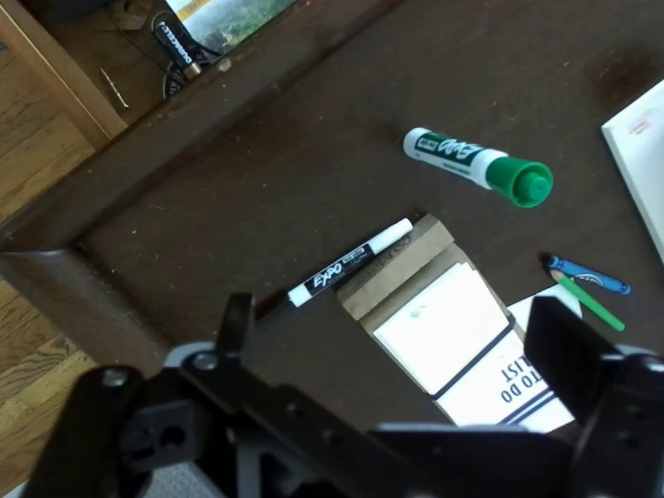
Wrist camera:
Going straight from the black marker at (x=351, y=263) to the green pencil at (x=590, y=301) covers 7.3 inches.
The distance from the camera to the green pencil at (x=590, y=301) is 15.1 inches.
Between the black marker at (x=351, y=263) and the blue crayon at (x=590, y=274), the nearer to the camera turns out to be the black marker.
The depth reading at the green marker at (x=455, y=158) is 9.9 inches.
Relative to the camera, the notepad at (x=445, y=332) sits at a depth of 13.4 inches.
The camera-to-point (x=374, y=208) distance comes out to 12.8 inches.
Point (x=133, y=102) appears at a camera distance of 14.3 inches.
